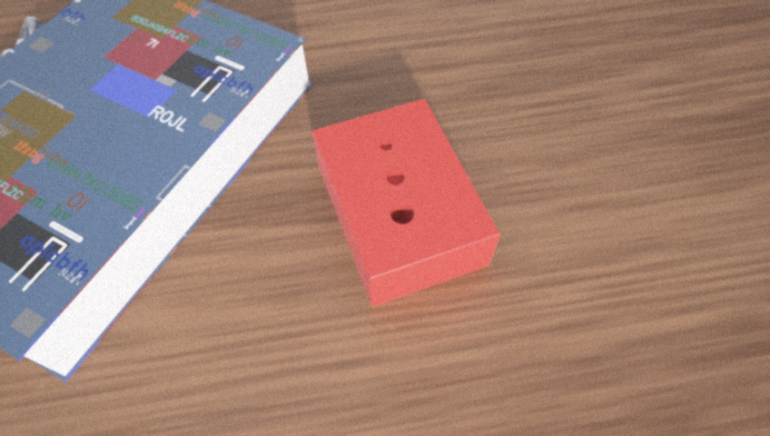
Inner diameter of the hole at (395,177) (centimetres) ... 0.8cm
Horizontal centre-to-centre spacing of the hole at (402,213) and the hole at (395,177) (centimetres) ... 1.9cm
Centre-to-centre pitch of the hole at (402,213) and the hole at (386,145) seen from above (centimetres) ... 3.8cm
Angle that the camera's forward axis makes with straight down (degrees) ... 31 deg
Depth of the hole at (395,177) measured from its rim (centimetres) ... 0.4cm
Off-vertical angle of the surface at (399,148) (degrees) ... 90 deg
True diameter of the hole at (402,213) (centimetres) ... 1.1cm
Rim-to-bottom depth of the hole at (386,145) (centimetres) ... 0.3cm
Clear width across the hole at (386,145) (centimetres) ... 0.6cm
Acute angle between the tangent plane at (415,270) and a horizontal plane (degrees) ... 90 deg
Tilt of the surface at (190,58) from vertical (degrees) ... 90 deg
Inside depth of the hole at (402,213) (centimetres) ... 1.4cm
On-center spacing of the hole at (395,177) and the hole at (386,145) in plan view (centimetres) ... 1.9cm
